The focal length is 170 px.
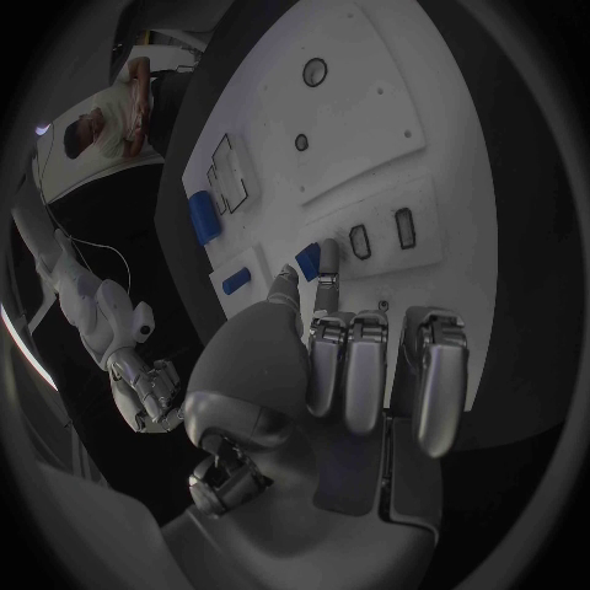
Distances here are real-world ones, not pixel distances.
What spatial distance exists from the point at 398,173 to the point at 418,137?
0.083ft

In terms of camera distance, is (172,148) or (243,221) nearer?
(243,221)

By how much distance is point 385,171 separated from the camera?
96mm

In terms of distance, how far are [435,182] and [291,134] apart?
112mm

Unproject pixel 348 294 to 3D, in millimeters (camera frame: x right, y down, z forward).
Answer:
(46, -2, 150)

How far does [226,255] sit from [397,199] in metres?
0.218

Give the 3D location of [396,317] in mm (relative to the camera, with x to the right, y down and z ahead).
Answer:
(86, 15, 131)

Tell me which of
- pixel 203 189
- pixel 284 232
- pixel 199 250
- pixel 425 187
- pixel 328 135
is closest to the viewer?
pixel 425 187

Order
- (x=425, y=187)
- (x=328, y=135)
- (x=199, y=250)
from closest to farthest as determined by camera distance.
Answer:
(x=425, y=187) < (x=328, y=135) < (x=199, y=250)

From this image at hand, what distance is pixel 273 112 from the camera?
0.371ft

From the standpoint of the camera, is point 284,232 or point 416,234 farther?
point 284,232

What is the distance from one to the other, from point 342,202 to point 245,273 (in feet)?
0.411

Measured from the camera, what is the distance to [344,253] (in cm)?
13.2

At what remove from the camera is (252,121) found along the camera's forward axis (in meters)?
0.131

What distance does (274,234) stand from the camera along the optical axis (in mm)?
171

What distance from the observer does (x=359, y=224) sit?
0.116 meters

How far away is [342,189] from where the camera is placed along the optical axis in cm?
11.9

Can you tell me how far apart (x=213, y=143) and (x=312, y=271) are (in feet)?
0.629

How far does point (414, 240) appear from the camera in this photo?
97mm

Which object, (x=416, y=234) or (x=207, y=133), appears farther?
(x=207, y=133)

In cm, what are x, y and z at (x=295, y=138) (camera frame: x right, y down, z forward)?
(-0.2, -10.3, 11.4)

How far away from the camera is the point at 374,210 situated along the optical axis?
106mm
